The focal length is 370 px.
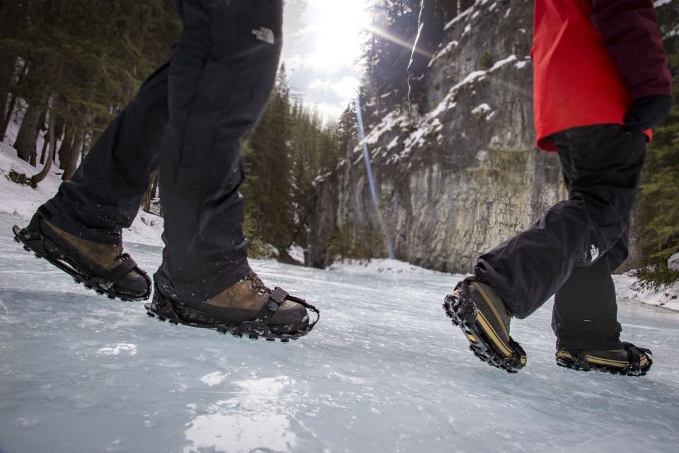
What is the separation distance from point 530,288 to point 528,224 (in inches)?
701

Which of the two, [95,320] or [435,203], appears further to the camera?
[435,203]

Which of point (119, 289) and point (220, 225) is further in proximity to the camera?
point (119, 289)

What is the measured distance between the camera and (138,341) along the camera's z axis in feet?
2.99

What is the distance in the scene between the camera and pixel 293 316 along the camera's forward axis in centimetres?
105

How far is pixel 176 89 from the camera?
917 millimetres

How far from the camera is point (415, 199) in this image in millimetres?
21031

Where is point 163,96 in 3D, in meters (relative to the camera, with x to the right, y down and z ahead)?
(-0.54, -0.40, 1.15)

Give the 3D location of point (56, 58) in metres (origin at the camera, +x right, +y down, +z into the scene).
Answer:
(-5.96, -3.54, 7.90)

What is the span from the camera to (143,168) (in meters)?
1.21

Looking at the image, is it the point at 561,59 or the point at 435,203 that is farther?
the point at 435,203

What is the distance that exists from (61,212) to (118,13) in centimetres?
902

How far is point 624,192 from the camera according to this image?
1128 millimetres

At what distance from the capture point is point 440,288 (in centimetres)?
583

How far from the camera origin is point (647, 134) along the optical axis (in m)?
1.19

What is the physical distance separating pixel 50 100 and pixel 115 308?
476 inches

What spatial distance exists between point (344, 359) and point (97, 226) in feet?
2.94

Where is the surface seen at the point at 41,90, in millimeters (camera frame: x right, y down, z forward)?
(-6438, -2940, 8094)

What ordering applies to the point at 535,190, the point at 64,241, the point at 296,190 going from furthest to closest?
the point at 296,190, the point at 535,190, the point at 64,241

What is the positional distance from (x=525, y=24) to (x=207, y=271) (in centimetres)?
2128

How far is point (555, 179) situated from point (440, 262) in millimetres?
6474

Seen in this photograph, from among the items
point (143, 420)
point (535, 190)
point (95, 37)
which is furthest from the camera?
point (535, 190)

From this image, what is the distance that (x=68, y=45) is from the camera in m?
7.13
